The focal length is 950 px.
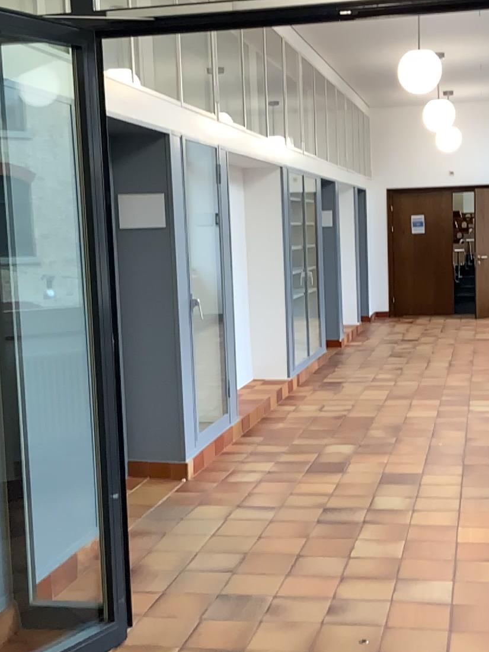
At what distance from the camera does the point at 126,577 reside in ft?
12.5

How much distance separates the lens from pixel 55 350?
4233mm

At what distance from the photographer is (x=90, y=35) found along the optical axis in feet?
11.5

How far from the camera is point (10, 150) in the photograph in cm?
383

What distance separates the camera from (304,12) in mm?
3406

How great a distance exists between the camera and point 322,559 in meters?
4.35

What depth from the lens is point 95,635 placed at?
353 centimetres

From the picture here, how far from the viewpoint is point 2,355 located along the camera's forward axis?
12.3 ft
